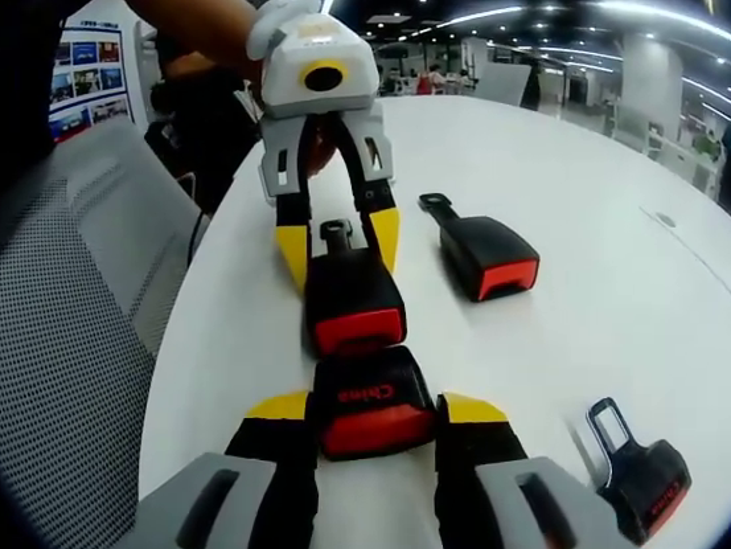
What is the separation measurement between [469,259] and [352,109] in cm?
13.4

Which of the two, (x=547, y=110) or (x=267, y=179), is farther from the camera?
(x=547, y=110)

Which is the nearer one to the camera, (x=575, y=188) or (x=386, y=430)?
(x=386, y=430)

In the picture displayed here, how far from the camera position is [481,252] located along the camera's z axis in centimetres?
17.7

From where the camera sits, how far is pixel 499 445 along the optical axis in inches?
2.67

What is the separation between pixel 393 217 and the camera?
19.9cm

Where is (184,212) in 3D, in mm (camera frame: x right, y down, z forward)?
(-220, -76, 282)

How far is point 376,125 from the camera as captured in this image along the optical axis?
0.188m

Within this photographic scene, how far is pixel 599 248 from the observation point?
21.9cm

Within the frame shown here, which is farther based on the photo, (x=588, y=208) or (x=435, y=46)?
(x=435, y=46)

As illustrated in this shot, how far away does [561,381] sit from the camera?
5.04 inches

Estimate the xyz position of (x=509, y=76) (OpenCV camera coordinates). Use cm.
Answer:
(74.9, -103.8, 104.1)

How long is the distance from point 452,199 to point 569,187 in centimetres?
22.0

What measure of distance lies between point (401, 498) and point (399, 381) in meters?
0.058

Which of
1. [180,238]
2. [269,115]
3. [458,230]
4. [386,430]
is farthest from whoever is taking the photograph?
[180,238]

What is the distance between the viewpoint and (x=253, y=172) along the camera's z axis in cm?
49.4

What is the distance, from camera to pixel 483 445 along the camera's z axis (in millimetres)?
69

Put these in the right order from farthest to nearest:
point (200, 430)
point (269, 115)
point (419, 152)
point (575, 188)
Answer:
point (419, 152)
point (575, 188)
point (269, 115)
point (200, 430)

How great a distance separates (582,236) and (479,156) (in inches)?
10.23

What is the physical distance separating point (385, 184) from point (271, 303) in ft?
0.408

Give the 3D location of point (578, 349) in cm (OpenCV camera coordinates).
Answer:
(14.1, 5.0, 14.1)

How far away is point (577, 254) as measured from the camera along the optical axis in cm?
21.4
